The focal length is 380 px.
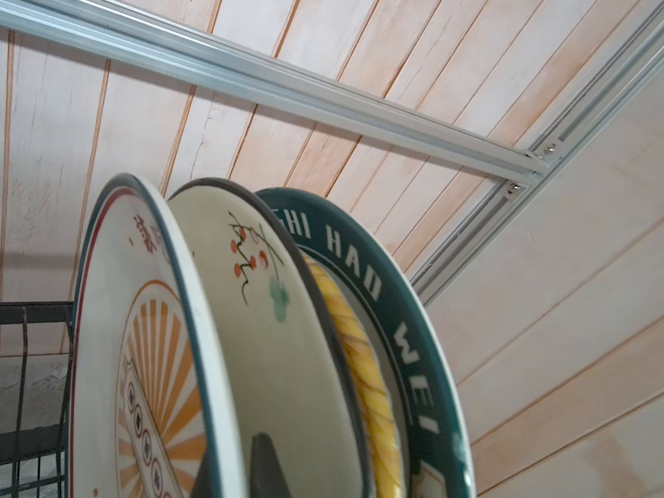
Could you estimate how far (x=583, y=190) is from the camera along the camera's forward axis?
59.5 cm

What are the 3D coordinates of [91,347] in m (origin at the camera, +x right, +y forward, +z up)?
(-0.133, 0.189, -0.052)

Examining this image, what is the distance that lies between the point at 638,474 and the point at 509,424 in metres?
0.13

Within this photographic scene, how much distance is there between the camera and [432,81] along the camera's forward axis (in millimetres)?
457

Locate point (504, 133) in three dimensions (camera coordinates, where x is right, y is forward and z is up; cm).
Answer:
(21.6, 57.1, 14.3)

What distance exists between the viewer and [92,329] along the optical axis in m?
0.19

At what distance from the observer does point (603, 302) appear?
578 millimetres

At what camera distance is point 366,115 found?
391mm

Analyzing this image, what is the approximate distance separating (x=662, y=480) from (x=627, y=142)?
36.5 centimetres

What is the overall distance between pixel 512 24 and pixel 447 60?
73 millimetres

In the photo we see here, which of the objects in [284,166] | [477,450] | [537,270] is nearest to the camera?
[284,166]

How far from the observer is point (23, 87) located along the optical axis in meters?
0.25

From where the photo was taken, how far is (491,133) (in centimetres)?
56.0

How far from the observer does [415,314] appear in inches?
5.43

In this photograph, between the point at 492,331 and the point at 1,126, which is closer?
the point at 1,126

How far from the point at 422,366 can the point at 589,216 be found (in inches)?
21.51

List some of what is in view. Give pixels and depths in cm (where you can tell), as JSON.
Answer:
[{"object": "orange sunburst", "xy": [153, 390]}, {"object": "teal-rimmed plate", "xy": [401, 313], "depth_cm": 14.1}, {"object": "cream floral plate", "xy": [271, 330]}, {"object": "yellow plate", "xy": [371, 378]}]

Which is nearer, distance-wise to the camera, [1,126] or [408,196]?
[1,126]
